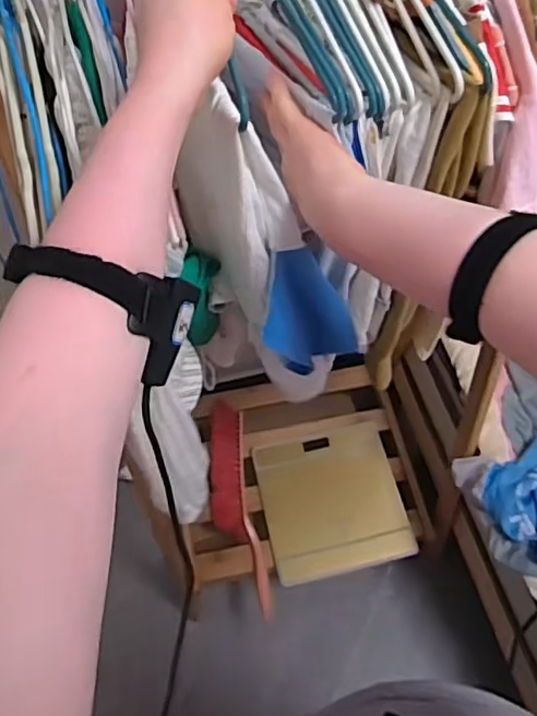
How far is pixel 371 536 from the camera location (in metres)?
1.412

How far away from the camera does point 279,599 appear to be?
1563 millimetres

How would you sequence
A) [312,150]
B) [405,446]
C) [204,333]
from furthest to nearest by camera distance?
1. [405,446]
2. [204,333]
3. [312,150]

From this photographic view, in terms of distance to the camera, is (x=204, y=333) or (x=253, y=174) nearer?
(x=253, y=174)

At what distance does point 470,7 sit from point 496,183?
143 millimetres

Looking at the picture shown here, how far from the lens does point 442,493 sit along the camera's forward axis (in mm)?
1410

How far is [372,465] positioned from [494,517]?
410 mm

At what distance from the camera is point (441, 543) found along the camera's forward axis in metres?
1.493

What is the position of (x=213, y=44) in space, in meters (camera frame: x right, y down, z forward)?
(-0.035, -0.198, 0.379)

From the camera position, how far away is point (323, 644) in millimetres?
1571

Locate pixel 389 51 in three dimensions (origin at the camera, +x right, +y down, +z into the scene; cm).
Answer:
(9.3, -23.3, 46.1)

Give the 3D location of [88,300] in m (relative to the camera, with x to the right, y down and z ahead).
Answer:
(-0.094, -0.031, 0.334)

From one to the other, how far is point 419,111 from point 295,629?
52.35 inches

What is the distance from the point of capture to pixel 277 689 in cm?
153.3

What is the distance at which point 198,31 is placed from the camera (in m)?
0.370

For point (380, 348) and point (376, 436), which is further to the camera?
point (376, 436)

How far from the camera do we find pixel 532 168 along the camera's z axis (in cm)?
50.4

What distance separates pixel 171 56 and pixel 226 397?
4.008 feet

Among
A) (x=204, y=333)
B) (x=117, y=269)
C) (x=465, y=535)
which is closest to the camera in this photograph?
(x=117, y=269)

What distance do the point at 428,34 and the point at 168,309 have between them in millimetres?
280

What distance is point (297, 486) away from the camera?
58.04 inches

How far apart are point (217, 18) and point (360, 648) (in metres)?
1.490
